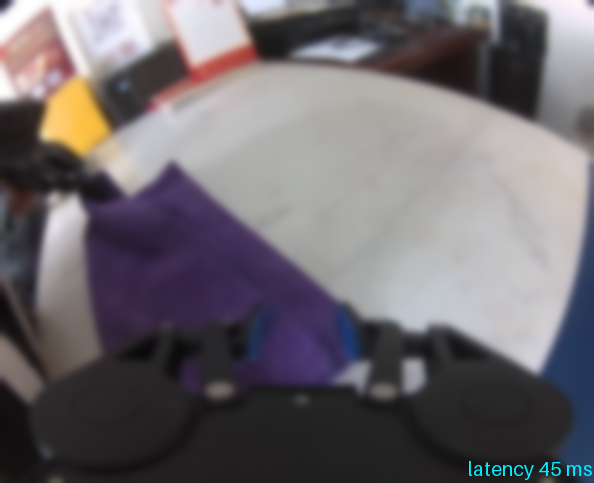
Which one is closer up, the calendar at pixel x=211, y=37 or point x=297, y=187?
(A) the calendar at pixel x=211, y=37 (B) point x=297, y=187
B
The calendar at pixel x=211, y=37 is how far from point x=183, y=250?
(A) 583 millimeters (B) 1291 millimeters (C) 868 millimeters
A
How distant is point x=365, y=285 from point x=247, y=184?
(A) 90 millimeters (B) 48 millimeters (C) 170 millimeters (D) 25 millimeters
C
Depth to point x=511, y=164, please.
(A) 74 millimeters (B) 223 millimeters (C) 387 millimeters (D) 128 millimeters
B
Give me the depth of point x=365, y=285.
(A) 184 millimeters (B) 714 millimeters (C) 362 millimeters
A
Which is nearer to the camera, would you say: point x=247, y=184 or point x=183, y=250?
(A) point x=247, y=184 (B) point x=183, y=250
B
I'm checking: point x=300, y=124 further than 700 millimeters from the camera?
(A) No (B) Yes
A
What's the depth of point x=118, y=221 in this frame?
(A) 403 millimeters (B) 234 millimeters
B
